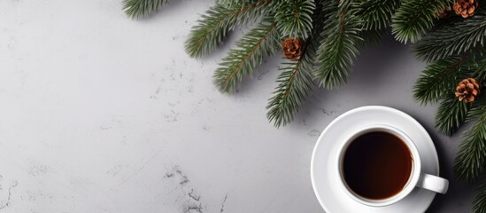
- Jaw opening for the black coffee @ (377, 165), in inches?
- Approximately 3.0in.
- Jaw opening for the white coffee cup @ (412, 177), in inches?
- Approximately 3.0in.
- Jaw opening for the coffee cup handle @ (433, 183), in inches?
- Approximately 0.6in.
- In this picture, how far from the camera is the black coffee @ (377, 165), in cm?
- Approximately 110.2cm.
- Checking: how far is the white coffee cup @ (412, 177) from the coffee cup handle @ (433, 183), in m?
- Approximately 0.027m.
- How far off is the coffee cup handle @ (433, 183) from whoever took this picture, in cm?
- Approximately 105.2cm.
